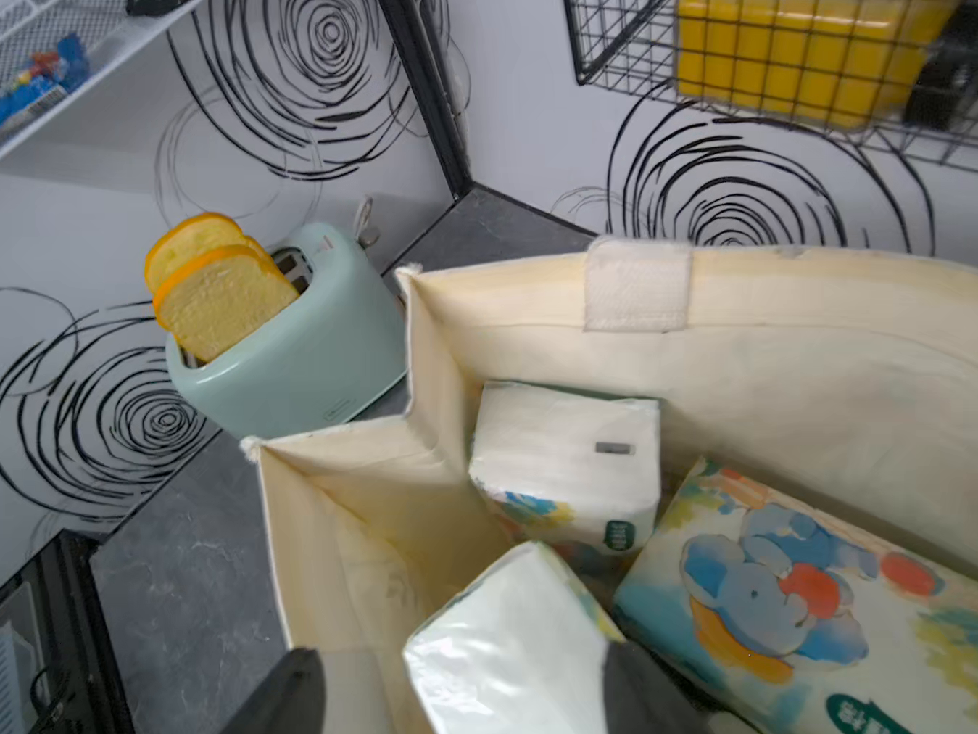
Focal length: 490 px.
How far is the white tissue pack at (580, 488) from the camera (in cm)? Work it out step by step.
True span ≈ 8.6 cm
Edges: (469, 475), (659, 498)
Span in pixels = sqrt((659 - 469)^2 + (498 - 475)^2) = 191 px
Depth = focal length * true span / span in pixels = 490 * 8.6 / 191 = 22.1 cm
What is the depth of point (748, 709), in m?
0.19
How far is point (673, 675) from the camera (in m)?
0.22
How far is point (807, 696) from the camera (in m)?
0.19
